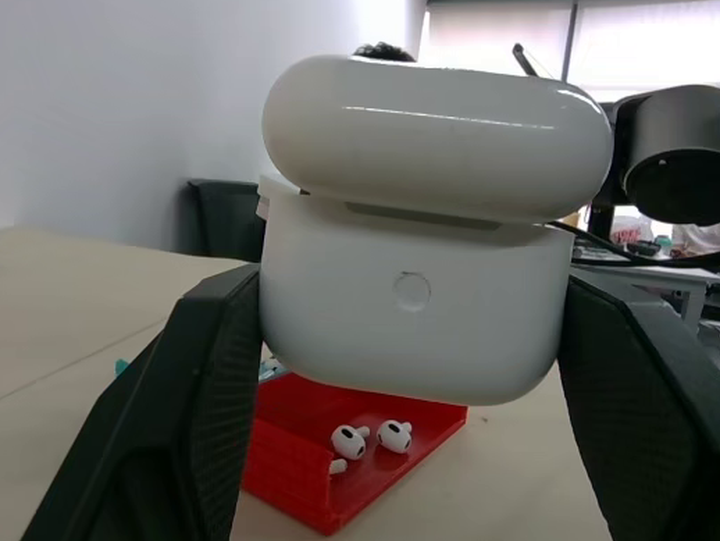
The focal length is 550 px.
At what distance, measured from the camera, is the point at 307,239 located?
0.088 metres

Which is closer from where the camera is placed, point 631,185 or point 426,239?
point 426,239

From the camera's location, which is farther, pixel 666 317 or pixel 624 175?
pixel 624 175

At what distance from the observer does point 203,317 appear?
7.6cm

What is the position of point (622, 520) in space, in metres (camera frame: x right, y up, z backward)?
(0.035, -0.033, -0.073)

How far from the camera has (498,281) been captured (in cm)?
8.5

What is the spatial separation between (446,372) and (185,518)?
4.3cm

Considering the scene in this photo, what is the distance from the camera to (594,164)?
0.248 ft

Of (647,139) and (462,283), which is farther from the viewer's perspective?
(647,139)

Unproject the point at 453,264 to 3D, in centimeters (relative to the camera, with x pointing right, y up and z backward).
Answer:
(1.5, 0.1, -8.6)

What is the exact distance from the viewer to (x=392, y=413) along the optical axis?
0.350 meters

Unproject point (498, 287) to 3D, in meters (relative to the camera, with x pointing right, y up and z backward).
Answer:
(0.022, -0.003, -0.086)

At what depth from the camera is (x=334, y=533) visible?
0.240 metres

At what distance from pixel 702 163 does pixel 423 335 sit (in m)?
0.287

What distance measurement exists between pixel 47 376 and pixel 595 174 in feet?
1.237

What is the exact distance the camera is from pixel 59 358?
1.275ft

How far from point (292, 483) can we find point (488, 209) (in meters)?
0.200

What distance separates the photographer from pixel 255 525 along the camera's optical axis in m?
0.239

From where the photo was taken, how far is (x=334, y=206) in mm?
89

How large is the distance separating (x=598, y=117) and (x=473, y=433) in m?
0.304
